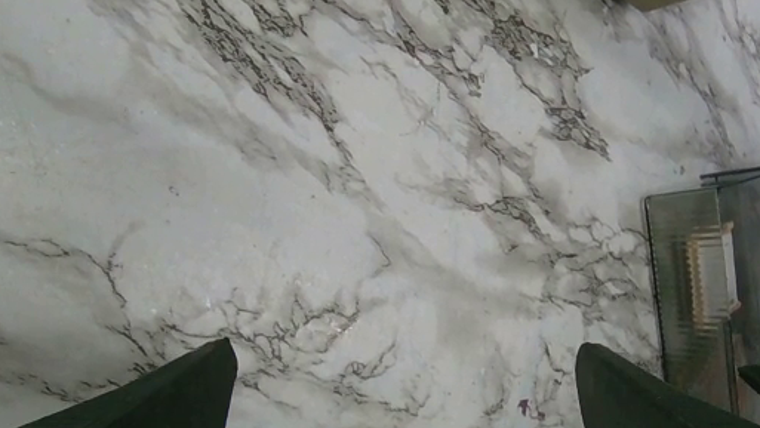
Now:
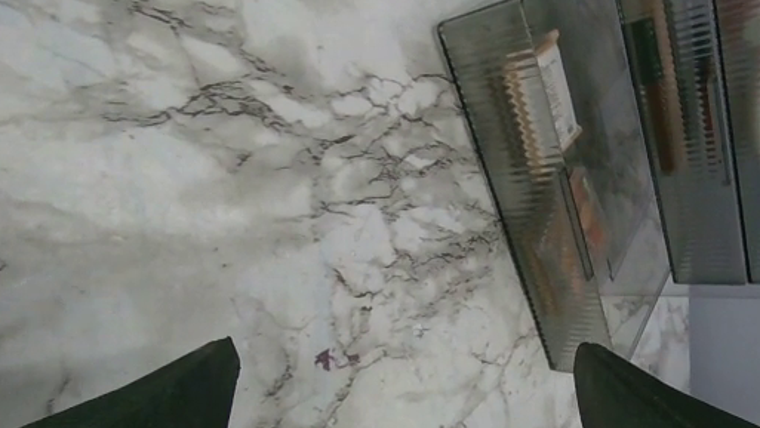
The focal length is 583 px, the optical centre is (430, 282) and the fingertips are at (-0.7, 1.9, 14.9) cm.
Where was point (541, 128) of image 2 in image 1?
[708, 293]
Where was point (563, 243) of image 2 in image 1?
[715, 387]
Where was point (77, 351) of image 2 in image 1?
[403, 330]
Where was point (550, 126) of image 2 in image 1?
[721, 291]
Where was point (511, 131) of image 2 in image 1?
[684, 291]
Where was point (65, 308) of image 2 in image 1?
[405, 300]
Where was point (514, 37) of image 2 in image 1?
[698, 217]
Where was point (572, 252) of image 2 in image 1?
[723, 395]
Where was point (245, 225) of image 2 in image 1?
[503, 290]
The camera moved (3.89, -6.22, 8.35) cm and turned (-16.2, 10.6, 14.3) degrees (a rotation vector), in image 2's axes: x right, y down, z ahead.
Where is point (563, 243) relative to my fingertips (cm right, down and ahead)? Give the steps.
In image 1: (715, 387)
Lens distortion: small
With the camera's turn undone = (715, 387) rotated by (16.2, -10.6, -14.3) degrees = (588, 164)
Disparity in y = 164 - 243 = -79 px
Pixels from centre = 164 - 282 = -118 px
Depth = (focal length * move down - pixels from centre * move ahead) / disparity = (583 * (-6.22) - (-118) * 8.35) / (-79) = (-3626.26 - (-985.3)) / (-79) = -2640.96 / (-79) = 33.4 cm
Right of the camera = (x - centre x) * depth / focal length = (563 - 430) * 33.4 / 583 = 7.6 cm
Down from the camera = (y - centre y) * depth / focal length = (243 - 282) * 33.4 / 583 = -2.2 cm
From the fingertips = (right, down, depth) - fingertips = (7.6, -2.2, 33.4) - (-0.7, 1.9, 14.9) = (8.3, -4.1, 18.5) cm
Between the fingers? no
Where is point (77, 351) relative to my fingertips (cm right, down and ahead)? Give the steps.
In image 1: (403, 330)
Lens distortion: small
With the camera's turn undone = (403, 330) rotated by (16.2, -10.6, -14.3) degrees = (284, 183)
Disparity in x = 284 - 77 = 207 px
Pixels from centre = 284 - 430 = -146 px
Depth = (focal length * move right - pixels from centre * move ahead) / disparity = (583 * 3.89 - (-146) * 8.35) / 207 = (2267.87 - (-1219.1)) / 207 = 3486.97 / 207 = 16.8 cm
Right of the camera: about -10.3 cm
Down from the camera: about 2.0 cm
From the fingertips = (right, down, depth) - fingertips = (-10.3, 2.0, 16.8) - (-0.7, 1.9, 14.9) = (-9.6, 0.1, 1.9) cm
Between the fingers? no
